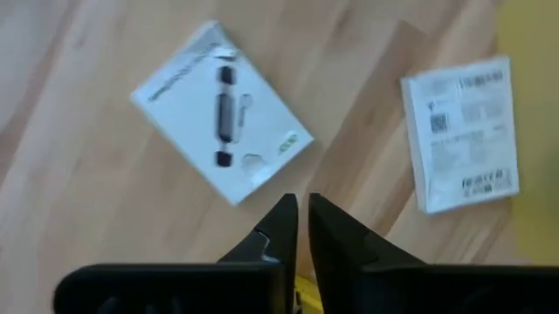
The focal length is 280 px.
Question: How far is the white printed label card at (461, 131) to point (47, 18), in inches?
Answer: 13.3 in

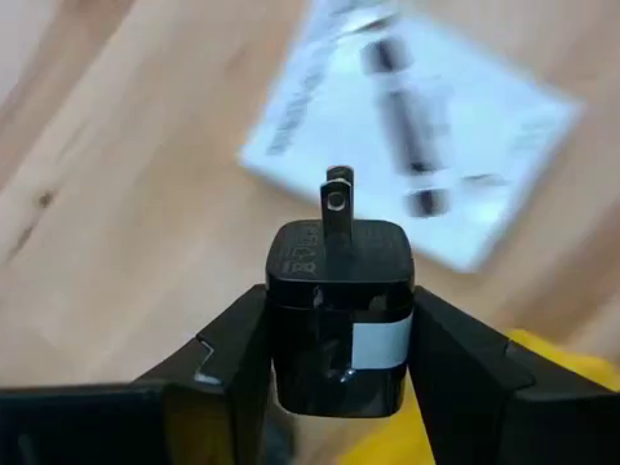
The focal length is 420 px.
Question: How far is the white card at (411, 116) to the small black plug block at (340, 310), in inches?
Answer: 4.5 in

